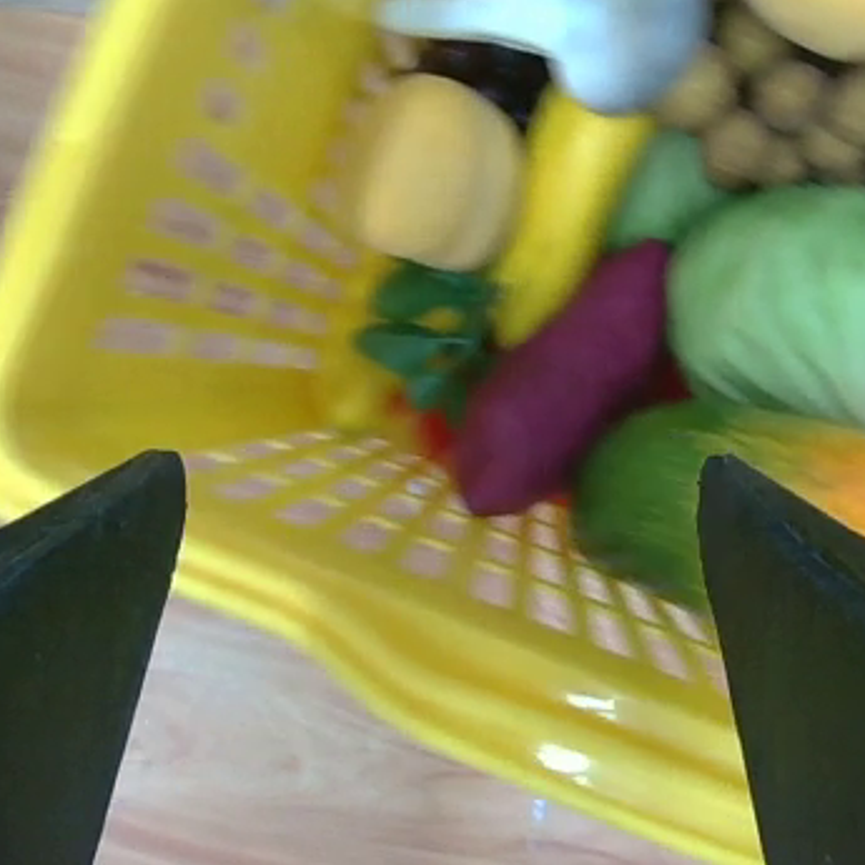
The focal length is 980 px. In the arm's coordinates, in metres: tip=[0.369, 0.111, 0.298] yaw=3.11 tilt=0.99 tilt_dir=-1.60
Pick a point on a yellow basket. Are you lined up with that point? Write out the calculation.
Yellow basket: pixel (86, 259)
Where the gripper would land if lowered straight down: (456, 476)
Gap right in the picture ≈ -0.076 m
Gap up in the picture ≈ 0.046 m
Picture right, in the arm's axes = (cos(yaw), sin(yaw)) = (cos(3.11), sin(3.11)) = (-1.000, 0.032)
Picture up, in the arm's axes = (-sin(yaw), cos(yaw)) = (-0.032, -1.000)
Move = gap right × picture right + gap up × picture up = -0.076 × (-1.000, 0.032) + 0.046 × (-0.032, -1.000) = (0.075, -0.048) m
Goal = tip + move = (0.369, 0.111) + (0.075, -0.048) = (0.444, 0.063) m
Length of the move = √(0.075² + (-0.048)²) = 0.089 m
Lined up (within 0.02 m)? 0.089 ≥ 0.02, so no
